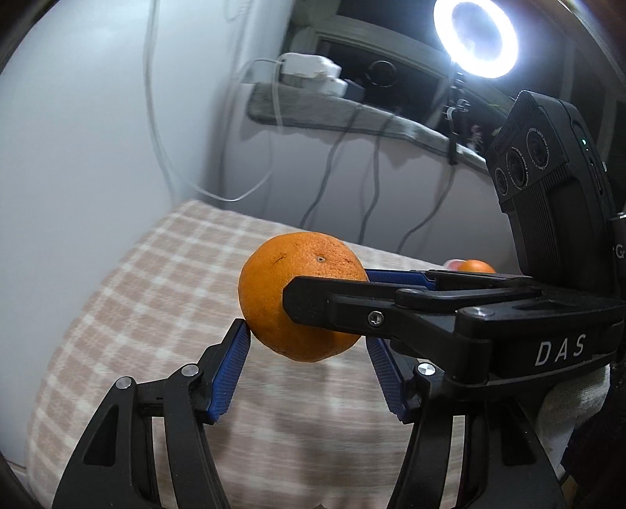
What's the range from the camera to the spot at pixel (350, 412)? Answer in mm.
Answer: The depth is 166 millimeters.
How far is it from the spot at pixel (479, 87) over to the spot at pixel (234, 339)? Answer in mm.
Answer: Looks like 1442 millimeters.
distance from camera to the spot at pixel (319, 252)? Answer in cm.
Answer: It's roughly 11.5 centimeters from the lens.
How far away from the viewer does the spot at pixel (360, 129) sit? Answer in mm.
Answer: Around 398 millimeters.
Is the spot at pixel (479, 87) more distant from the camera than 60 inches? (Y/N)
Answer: N
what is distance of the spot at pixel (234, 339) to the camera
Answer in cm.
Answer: Roughly 9.7 centimeters.
